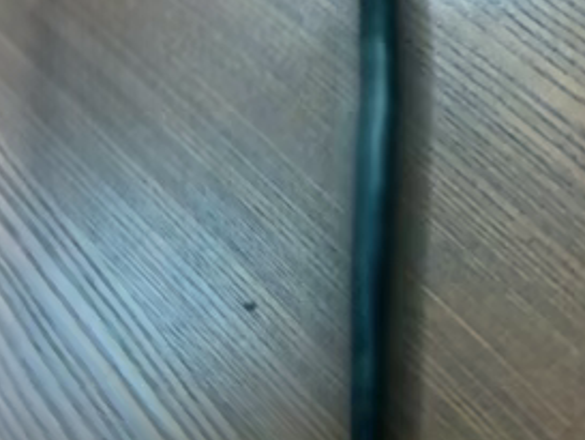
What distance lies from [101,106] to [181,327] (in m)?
0.078

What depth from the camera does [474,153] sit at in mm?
174

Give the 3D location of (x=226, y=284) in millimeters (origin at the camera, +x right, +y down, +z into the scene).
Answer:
(-18, 19, 216)

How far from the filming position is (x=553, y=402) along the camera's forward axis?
0.530 feet

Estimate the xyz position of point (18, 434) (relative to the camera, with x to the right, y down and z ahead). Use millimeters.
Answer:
(-93, 75, 265)

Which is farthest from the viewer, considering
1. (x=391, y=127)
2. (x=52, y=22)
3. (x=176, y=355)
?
(x=52, y=22)

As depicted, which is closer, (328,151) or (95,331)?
(328,151)

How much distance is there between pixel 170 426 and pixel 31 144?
10.9 centimetres

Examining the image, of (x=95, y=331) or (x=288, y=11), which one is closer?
(x=288, y=11)

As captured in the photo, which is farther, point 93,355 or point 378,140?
point 93,355

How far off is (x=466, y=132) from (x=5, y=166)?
172 mm

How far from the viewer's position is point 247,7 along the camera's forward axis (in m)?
0.213

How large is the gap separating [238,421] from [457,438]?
0.226ft

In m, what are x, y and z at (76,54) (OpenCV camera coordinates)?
(-0.070, -0.055, 0.251)

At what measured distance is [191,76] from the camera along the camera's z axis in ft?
0.736

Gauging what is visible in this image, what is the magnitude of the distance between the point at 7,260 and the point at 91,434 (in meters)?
0.069

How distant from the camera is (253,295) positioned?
0.689 feet

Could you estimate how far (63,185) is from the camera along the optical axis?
25.3cm

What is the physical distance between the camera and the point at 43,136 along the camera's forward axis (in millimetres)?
259

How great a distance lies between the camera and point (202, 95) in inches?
8.73

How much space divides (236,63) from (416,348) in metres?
0.100

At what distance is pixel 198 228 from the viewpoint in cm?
22.2

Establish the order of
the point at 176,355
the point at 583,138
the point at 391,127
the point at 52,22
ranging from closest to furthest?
the point at 583,138 < the point at 391,127 < the point at 176,355 < the point at 52,22
